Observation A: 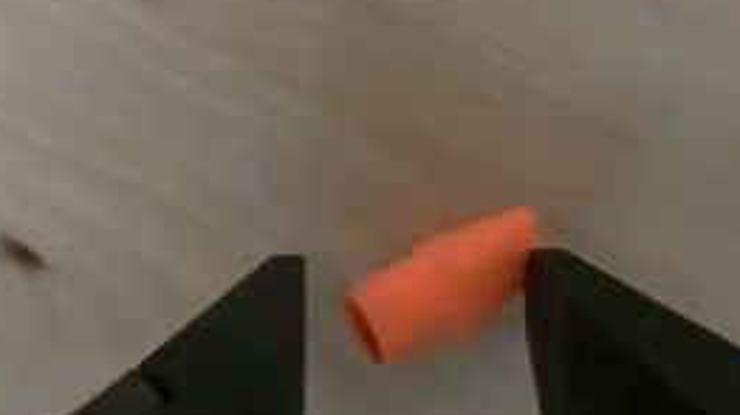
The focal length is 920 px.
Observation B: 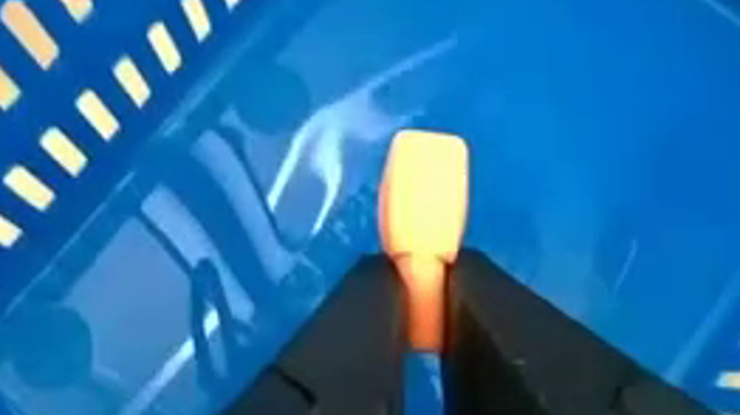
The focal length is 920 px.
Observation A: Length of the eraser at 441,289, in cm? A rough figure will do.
~2 cm
